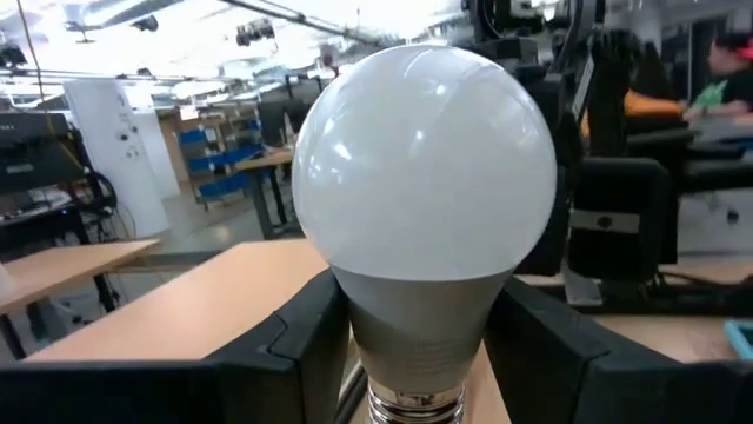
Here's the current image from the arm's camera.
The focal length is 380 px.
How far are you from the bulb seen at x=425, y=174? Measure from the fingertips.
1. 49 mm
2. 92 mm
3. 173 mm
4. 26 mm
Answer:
1
